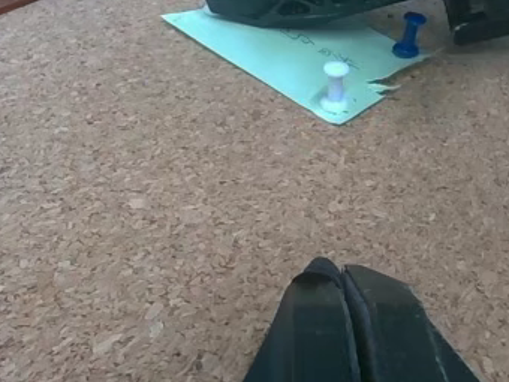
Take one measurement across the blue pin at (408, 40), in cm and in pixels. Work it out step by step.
Real size ~ 1.3 cm
Opposite edges: (405, 57), (413, 13)
Size in pixels = sqrt((413 - 405)**2 + (57 - 13)**2) = 45 px
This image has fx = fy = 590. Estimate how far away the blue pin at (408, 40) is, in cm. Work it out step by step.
Distance from the camera = focal length * real size / size in pixels = 590 * 1.3 / 45 = 17.0 cm
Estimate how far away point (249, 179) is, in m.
0.136
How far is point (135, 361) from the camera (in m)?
0.101
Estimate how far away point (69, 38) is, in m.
0.176
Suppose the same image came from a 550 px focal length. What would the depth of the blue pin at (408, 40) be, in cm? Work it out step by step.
Distance from the camera = focal length * real size / size in pixels = 550 * 1.3 / 45 = 15.9 cm
